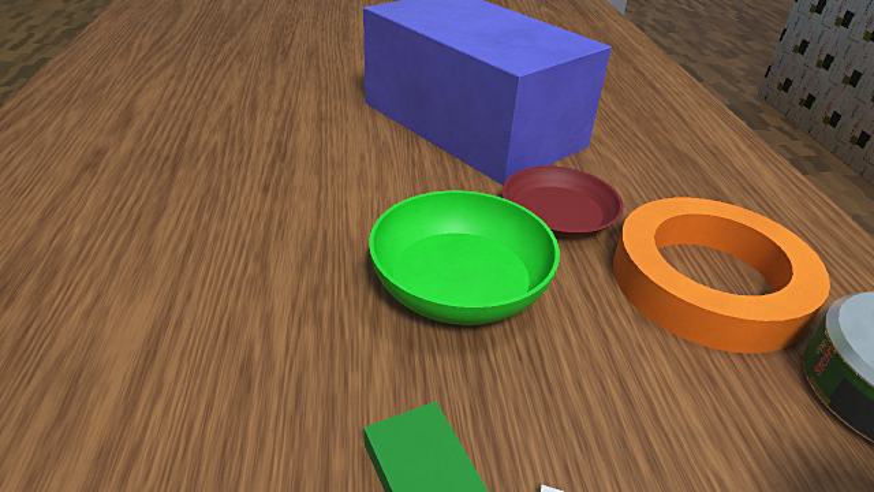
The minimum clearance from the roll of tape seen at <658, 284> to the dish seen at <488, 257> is 0.042 m.
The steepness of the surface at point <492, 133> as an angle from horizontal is 90°.
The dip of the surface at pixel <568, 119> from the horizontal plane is 90°.
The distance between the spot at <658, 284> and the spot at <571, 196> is 0.120 m.
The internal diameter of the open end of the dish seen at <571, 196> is 0.076 m.
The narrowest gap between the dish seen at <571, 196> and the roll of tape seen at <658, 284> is 0.007 m.
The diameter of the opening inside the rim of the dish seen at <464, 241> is 0.100 m.
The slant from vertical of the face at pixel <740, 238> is 0°.
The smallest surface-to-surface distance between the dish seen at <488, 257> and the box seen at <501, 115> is 0.061 m.
